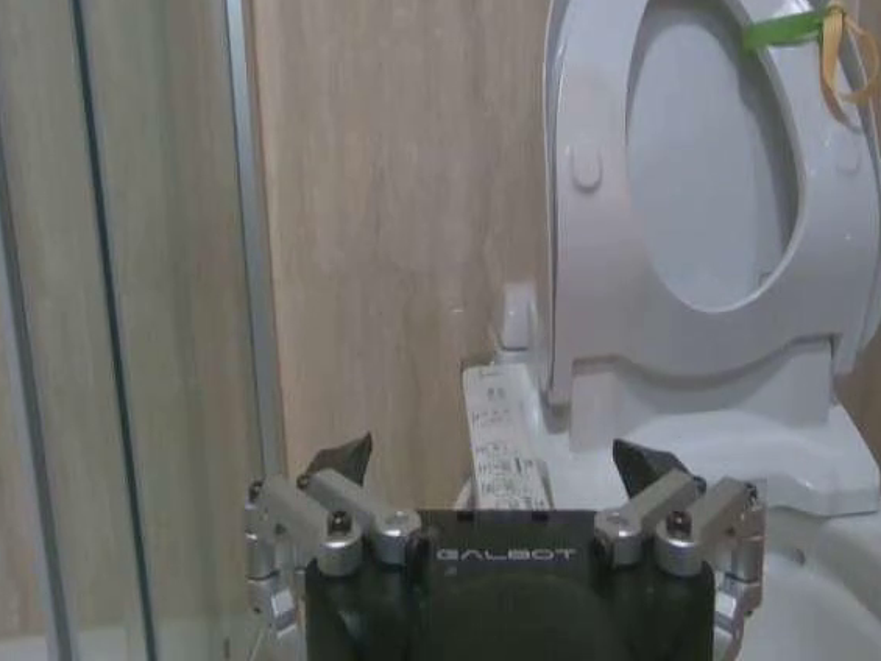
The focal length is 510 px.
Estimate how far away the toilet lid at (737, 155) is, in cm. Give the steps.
Actual size ≈ 38.0 cm
Edges: (548, 157), (877, 155)
Size in the image = √((877 − 548)² + (157 − 155)²) = 329 px
Distance = focal length × actual size ÷ size in the image = 510 × 38.0 ÷ 329 = 58.9 cm
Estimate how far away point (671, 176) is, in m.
0.631
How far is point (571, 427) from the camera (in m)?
0.588
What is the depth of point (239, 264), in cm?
82.6
